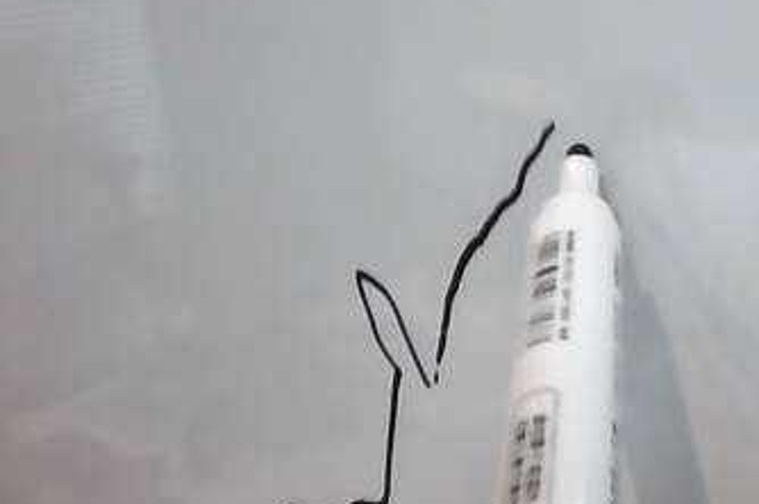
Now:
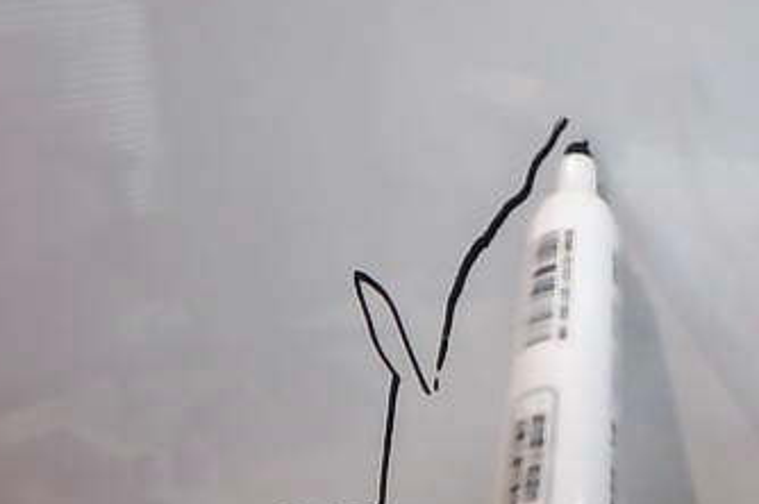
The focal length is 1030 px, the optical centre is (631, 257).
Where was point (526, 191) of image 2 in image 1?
[518, 190]
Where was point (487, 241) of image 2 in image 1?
[483, 238]
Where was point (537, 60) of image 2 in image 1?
[525, 68]
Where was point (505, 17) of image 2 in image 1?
[495, 27]
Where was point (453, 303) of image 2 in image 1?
[451, 298]
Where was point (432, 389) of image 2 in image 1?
[433, 382]
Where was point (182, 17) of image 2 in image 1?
[190, 28]
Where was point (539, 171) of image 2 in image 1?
[531, 171]
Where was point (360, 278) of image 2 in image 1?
[362, 277]
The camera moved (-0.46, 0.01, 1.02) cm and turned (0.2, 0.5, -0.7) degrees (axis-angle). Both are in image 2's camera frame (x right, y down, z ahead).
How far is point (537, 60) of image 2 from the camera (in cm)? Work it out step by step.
Match in image 1: (525, 68)
Lens distortion: small
With the camera's turn undone = (525, 68) rotated by (-0.2, -0.5, 0.7) degrees = (518, 70)
Parallax in x = 518 - 537 = -19 px
Pixels from centre = 518 - 631 = -113 px
Depth = (focal length * move right - pixels from centre * move ahead) / parallax = (1030 * (-0.46) - (-113) * 1.02) / (-19) = (-473.8 - (-115.26)) / (-19) = -358.54 / (-19) = 18.9 cm
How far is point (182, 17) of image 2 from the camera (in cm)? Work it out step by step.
Match in image 1: (190, 28)
Lens distortion: small
With the camera's turn undone = (190, 28) rotated by (-0.2, -0.5, 0.7) degrees = (182, 25)
Parallax in y = 25 - 17 = 8 px, too small to triangulate
Depth by eye: about 26.3 cm
